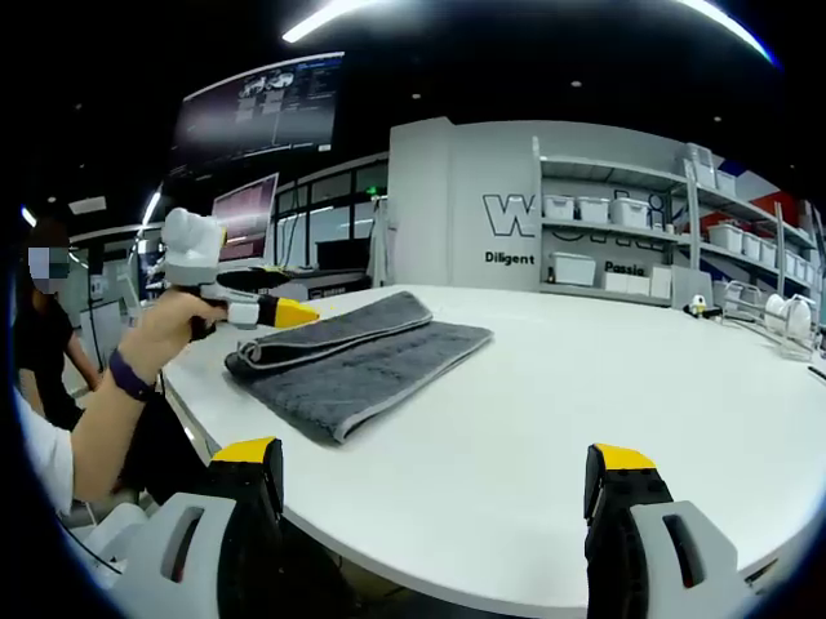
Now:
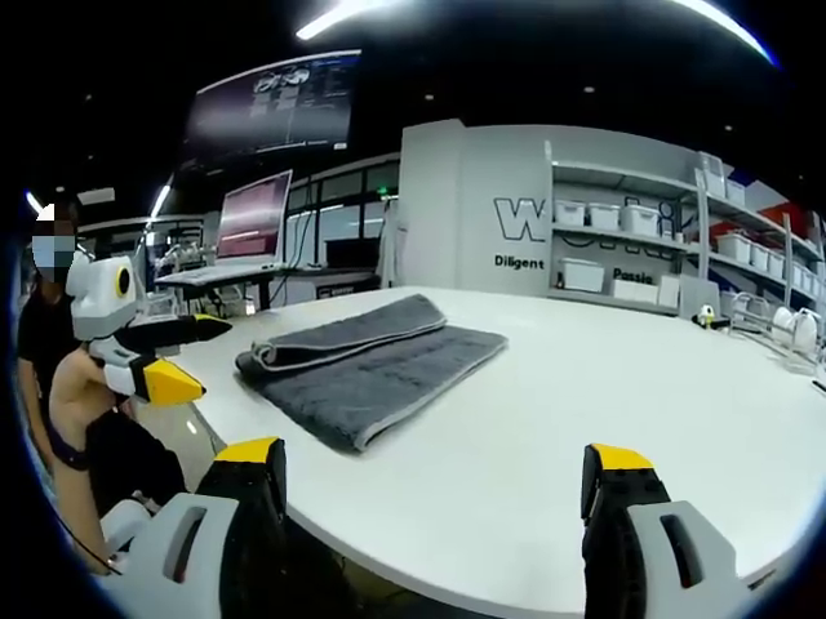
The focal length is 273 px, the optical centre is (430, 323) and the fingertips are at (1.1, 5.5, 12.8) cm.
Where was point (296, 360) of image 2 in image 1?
[281, 358]
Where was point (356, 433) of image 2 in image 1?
[334, 424]
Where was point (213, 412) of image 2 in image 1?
[203, 411]
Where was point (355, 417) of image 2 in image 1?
[335, 409]
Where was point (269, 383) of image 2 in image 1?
[255, 381]
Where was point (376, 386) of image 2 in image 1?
[358, 380]
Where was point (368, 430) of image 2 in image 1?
[346, 421]
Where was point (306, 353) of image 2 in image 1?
[291, 351]
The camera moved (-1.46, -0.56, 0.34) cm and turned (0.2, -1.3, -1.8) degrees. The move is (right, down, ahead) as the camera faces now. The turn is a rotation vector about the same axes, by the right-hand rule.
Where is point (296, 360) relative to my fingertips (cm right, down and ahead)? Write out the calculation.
Same point in image 1: (281, 358)
Lens distortion: too large to triangulate
Depth ≈ 27.9 cm
Right of the camera ≈ -15.1 cm
Down from the camera ≈ 4.2 cm
From the fingertips = (right, down, depth) - fingertips = (-15.1, 4.2, 27.9) - (1.1, 5.5, 12.8) = (-16.2, -1.3, 15.1) cm
Would the fingertips close on that exact spot? no
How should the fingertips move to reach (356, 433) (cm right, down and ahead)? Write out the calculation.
Same point in image 1: (334, 424)
Lens distortion: too large to triangulate
Depth ≈ 18.4 cm
Right of the camera ≈ -5.4 cm
Down from the camera ≈ 8.1 cm
From the fingertips = (right, down, depth) - fingertips = (-5.4, 8.1, 18.4) - (1.1, 5.5, 12.8) = (-6.5, 2.6, 5.6) cm
Would the fingertips close on that exact spot? no
